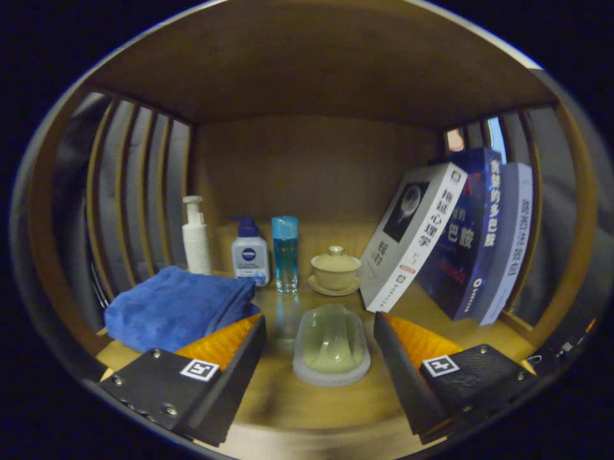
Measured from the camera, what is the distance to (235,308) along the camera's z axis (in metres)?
0.186

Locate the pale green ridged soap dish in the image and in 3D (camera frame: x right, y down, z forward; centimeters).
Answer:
(330, 345), at (1.9, 11.2, 15.1)

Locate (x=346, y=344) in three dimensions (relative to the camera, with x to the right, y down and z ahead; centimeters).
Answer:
(3.3, 11.2, 15.1)

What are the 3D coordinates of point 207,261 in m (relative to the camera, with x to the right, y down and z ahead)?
(-0.176, 0.062, 0.336)

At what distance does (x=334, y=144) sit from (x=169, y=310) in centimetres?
39.3

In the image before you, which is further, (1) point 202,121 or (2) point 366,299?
(1) point 202,121

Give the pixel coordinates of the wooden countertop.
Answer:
[316,409]

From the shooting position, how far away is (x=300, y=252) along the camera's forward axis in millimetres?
400

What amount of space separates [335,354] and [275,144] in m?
0.388

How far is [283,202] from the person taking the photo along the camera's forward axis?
387mm

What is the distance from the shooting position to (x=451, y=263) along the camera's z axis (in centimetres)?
24.2

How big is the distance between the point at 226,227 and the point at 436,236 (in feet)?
1.189

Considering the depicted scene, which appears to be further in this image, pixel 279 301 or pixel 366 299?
pixel 279 301

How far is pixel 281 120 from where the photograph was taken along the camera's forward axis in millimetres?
357

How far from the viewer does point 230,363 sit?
7.6 cm

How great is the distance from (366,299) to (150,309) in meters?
0.270

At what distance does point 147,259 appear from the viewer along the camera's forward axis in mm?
244

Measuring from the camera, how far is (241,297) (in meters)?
0.215
